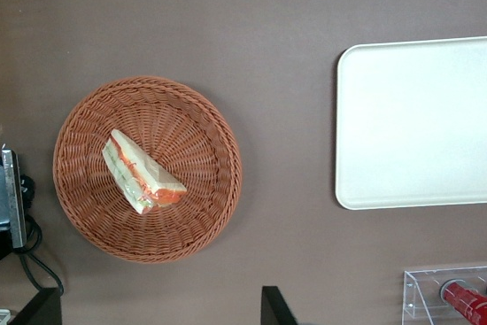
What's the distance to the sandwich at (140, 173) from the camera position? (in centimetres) That's 47.6 centimetres.
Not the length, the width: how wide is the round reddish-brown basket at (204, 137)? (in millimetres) That'd be about 290 millimetres.
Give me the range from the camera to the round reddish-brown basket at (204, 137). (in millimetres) That's 556 millimetres.
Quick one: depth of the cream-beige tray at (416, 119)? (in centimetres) 55.2 centimetres or so.
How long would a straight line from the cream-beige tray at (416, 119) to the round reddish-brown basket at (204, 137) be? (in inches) Around 13.6 inches.
